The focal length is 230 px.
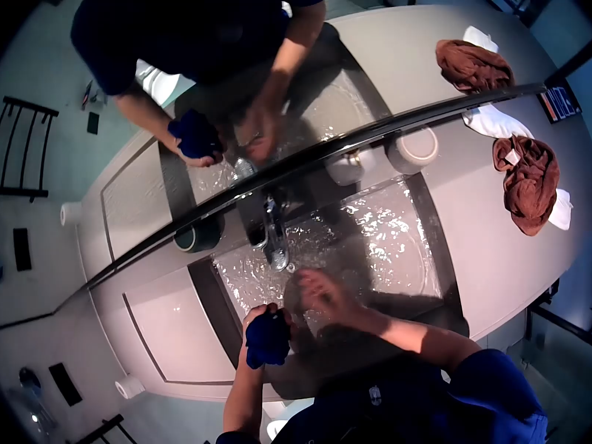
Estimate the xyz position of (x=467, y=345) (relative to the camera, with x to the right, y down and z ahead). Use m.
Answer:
(0.285, 0.208, 0.256)

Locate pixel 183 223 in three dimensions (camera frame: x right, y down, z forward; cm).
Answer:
(-11.7, 0.1, 21.7)

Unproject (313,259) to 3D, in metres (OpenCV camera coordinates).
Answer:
(0.047, 0.097, 0.594)

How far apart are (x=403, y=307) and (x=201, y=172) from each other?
72.6 centimetres

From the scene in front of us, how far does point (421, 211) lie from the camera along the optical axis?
48.8 cm

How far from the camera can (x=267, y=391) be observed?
0.463 m

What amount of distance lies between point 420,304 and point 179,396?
0.870 m

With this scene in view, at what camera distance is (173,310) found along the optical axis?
54.4cm

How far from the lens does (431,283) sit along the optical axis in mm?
526

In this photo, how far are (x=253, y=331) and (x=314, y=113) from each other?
0.564m

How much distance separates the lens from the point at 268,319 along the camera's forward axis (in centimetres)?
41.0

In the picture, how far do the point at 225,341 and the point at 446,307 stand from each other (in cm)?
68.0

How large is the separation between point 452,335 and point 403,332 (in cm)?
9.4

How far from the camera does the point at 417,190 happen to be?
47.1 cm

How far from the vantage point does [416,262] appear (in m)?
0.534

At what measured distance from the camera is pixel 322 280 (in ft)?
1.408

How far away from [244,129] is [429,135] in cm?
34.9

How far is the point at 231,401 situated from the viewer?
326mm
